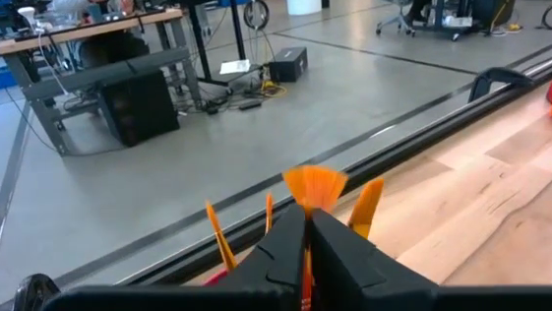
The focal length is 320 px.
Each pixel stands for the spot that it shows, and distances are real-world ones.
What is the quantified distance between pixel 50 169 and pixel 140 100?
2.637 ft

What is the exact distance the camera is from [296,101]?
8.977 ft

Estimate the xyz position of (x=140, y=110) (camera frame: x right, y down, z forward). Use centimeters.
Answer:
(-100.6, -33.1, 236.4)

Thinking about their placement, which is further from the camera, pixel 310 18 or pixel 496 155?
pixel 310 18

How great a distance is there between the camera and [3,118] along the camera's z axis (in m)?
3.23

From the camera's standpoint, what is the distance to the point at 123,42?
2.41 m

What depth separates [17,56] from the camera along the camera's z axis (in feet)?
6.79

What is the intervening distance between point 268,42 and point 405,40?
1.71m

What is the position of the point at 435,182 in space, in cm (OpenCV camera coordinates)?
(18.2, 3.1, 36.1)

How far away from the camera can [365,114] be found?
7.786 ft

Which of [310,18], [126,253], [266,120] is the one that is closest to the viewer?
[126,253]

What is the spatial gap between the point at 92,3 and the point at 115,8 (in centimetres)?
19.6

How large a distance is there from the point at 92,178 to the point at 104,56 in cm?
93.9

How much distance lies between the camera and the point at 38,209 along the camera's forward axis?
187.2 cm

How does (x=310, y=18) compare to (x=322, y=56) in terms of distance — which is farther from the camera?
(x=310, y=18)

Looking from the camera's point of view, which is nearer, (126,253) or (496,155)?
(496,155)

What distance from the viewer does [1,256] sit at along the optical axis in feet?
5.13

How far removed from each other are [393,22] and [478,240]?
186.86 inches

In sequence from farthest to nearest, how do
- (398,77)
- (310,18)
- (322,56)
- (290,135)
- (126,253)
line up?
1. (310,18)
2. (322,56)
3. (398,77)
4. (290,135)
5. (126,253)

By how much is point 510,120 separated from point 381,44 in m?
3.70

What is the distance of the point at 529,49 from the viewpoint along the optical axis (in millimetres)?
3073

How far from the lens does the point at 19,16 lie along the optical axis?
2.15m

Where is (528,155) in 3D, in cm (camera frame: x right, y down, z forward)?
(30.7, -0.1, 38.3)
